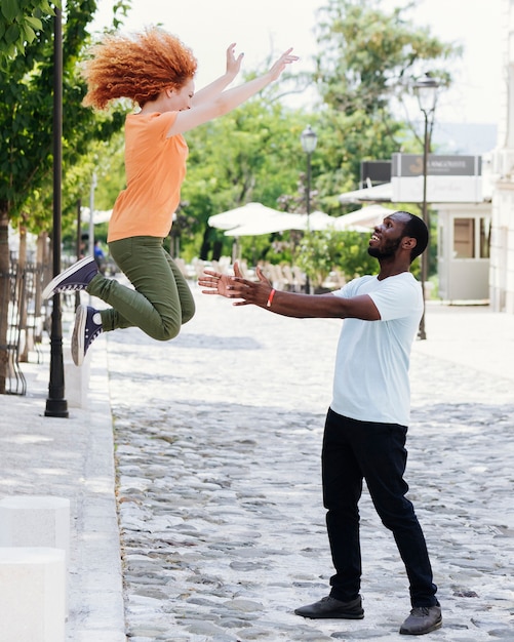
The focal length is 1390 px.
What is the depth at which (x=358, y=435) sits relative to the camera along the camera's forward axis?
18.9ft

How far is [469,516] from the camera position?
29.4ft

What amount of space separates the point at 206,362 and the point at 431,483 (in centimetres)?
1131

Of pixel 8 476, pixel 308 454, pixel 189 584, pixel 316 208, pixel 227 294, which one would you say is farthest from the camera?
pixel 316 208

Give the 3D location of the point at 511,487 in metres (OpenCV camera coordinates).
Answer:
(1.83, 1.20, 10.01)

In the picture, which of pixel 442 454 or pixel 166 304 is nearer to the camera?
pixel 166 304

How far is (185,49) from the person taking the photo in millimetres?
5773

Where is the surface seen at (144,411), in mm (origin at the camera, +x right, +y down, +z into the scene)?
(-1179, 949, 14531)

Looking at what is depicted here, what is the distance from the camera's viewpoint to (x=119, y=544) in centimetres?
766

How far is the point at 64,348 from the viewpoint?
15695mm

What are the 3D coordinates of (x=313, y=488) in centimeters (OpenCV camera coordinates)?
(40, 120, 995)

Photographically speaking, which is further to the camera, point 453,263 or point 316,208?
point 316,208

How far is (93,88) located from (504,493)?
5078 millimetres

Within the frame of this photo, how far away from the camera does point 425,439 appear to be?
1273 cm

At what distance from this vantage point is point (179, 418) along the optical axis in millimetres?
14031

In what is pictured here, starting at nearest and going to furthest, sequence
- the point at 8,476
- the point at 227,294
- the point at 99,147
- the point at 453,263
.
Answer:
the point at 227,294 → the point at 8,476 → the point at 99,147 → the point at 453,263

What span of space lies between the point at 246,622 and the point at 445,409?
919 cm

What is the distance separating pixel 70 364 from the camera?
46.4 feet

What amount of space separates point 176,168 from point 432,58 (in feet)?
190

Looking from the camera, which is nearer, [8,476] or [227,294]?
[227,294]

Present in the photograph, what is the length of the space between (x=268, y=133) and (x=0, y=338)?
190 ft

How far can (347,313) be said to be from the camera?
5.46 meters

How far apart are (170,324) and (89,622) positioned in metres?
1.30
